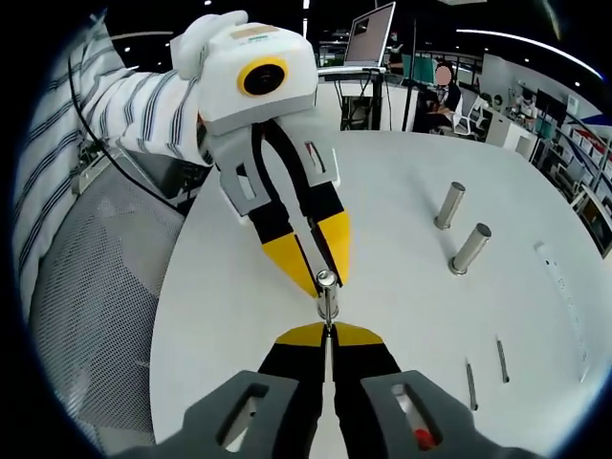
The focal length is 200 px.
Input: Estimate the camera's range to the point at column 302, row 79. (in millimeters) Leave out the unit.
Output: 92
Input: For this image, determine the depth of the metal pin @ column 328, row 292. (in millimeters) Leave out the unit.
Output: 130
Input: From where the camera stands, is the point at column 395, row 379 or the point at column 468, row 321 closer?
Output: point at column 395, row 379
